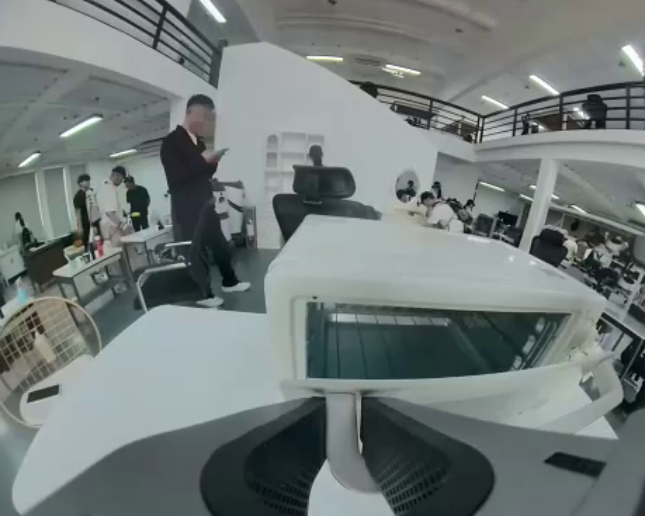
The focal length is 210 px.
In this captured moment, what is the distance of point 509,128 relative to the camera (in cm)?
373.5

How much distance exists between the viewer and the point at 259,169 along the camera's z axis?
11.477 feet

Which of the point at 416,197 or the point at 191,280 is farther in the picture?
the point at 416,197

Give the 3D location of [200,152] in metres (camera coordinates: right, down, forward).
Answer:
(-0.903, -0.798, 1.421)

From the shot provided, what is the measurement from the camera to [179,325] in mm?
478

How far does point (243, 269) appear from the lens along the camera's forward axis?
2.83 metres

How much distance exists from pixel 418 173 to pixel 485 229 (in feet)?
12.84

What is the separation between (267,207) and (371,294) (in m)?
3.80

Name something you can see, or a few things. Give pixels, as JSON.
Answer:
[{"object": "wire rack", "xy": [429, 343]}]

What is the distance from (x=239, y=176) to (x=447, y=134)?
516.1 centimetres

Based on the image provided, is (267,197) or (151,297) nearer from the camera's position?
(151,297)

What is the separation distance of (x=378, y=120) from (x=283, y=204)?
3210 mm

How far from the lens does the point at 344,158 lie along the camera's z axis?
350.3 centimetres

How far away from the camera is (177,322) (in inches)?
19.15

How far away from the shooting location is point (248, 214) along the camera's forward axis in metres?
3.51

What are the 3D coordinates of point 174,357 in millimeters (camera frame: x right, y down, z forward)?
(-323, 203, 377)

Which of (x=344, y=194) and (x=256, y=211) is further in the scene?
(x=256, y=211)

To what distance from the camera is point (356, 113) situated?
10.687 feet
